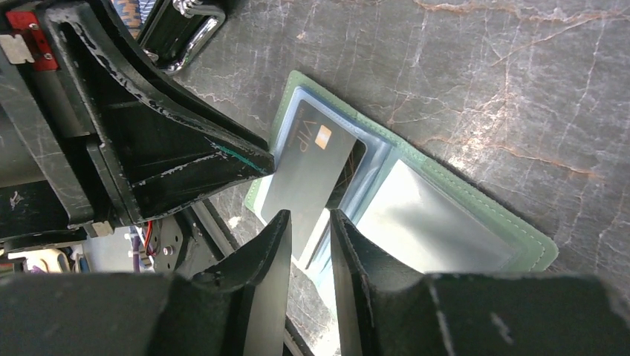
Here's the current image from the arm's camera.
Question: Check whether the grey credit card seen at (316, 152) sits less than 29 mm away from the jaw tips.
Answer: No.

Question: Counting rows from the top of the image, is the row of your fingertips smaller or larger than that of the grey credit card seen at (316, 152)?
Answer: Larger.

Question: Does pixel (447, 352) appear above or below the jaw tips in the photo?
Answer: Below.

